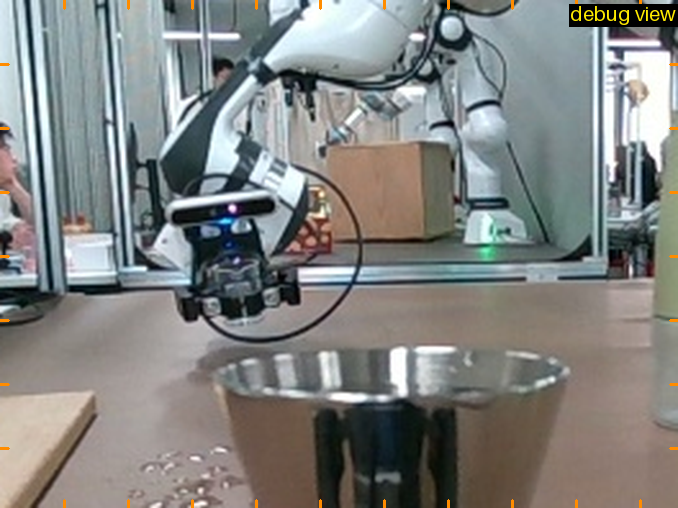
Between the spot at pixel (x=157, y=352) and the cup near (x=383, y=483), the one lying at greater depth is the spot at pixel (x=157, y=352).
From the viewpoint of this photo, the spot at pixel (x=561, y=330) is 125.0 centimeters away.
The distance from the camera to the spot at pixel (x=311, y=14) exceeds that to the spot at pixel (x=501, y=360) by 103.0 centimeters.
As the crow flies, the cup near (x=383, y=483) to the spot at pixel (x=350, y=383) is 3.8 centimeters.
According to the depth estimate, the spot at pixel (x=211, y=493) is 60.6 centimeters from the camera.
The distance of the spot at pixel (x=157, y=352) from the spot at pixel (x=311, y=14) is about 42.4 centimeters.
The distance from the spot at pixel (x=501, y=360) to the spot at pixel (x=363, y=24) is 104.2 centimeters.
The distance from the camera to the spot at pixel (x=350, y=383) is 15.4 centimeters.
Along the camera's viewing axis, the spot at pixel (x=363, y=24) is 115.6 centimeters out.
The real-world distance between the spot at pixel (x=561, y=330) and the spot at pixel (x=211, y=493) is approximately 74.0 centimeters.
